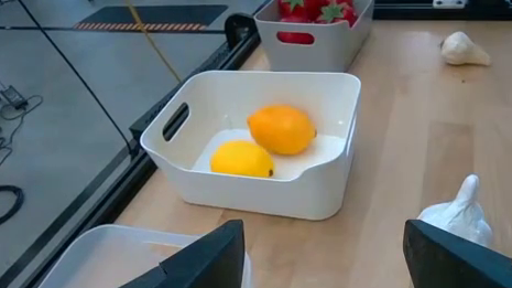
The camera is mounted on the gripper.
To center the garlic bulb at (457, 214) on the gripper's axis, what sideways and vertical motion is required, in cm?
11.4 cm right, then 6.2 cm down.
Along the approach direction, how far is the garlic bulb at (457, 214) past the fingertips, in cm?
14.9 cm.
